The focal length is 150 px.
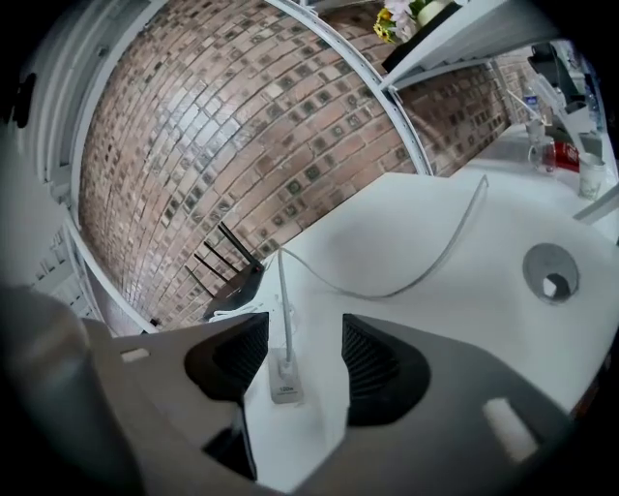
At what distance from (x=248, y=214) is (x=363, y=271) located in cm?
47.0

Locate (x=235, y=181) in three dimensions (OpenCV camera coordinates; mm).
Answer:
(-262, -221, 468)

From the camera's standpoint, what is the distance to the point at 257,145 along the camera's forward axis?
417 millimetres

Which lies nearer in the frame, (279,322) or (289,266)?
(279,322)

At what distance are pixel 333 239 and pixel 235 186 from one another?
40.1cm

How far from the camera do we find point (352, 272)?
0.218 meters

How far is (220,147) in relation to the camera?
0.411 meters

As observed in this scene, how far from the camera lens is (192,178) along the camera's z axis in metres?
0.452

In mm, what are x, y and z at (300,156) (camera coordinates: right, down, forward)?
(-27, -284, 436)

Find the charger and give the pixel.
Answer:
(282, 383)

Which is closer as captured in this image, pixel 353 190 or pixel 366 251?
pixel 366 251

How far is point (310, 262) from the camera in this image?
1.088ft

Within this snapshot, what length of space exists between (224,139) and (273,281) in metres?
0.500

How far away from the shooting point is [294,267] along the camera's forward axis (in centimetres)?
36.3

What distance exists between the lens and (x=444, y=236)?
0.146 meters

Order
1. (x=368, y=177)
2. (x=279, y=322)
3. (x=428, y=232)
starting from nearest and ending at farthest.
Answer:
1. (x=428, y=232)
2. (x=279, y=322)
3. (x=368, y=177)

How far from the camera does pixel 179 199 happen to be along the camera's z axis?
0.482 meters

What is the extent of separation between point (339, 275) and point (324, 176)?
14.26 inches
